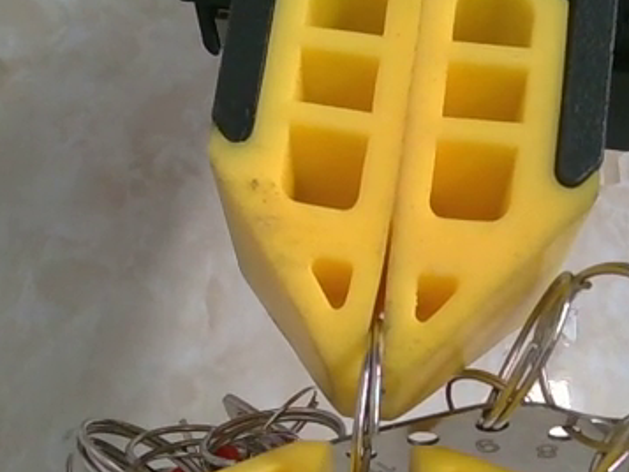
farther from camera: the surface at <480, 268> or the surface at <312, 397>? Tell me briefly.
Farther: the surface at <312, 397>
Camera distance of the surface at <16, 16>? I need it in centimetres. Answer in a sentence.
It's 33.7 cm away.
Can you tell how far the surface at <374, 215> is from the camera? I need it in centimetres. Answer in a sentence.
That's 8.7 cm.
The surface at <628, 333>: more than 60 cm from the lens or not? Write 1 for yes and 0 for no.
0
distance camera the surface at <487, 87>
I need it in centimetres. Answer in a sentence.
The depth is 9.1 cm.
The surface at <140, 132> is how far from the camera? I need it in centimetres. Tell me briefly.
30.6 cm, roughly.
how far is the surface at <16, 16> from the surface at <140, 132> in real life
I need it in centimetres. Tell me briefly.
roughly 9.5 cm
